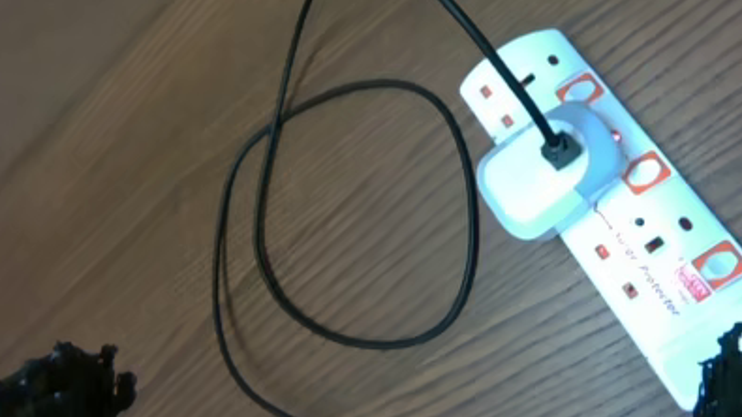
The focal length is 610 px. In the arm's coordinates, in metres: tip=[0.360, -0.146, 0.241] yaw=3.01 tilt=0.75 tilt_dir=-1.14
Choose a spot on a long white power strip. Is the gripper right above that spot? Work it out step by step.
Long white power strip: at (671, 271)
Where the gripper would land: (622, 311)
Offset right in the image ~ 0.024 m
Offset up in the image ~ 0.019 m
Image right, in the arm's axes = (cos(yaw), sin(yaw)) = (cos(3.01), sin(3.01)) = (-0.991, 0.131)
Image up, in the arm's axes = (-sin(yaw), cos(yaw)) = (-0.131, -0.991)
Move = offset right * image right + offset up * image up = 0.024 * (-0.991, 0.131) + 0.019 * (-0.131, -0.991) = (-0.026, -0.016) m
New position = tip + move = (0.360, -0.146) + (-0.026, -0.016) = (0.334, -0.162) m
Length of the move = sqrt((-0.026)**2 + (-0.016)**2) = 0.031 m
Lined up (within 0.02 m)? 0.031 >= 0.02, so no
